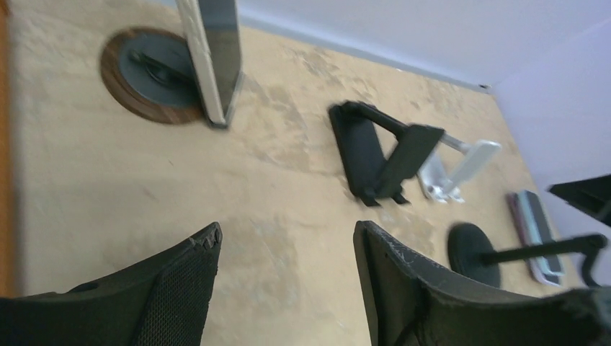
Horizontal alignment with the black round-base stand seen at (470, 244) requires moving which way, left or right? The answer is right.
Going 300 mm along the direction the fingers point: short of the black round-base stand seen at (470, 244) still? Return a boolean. false
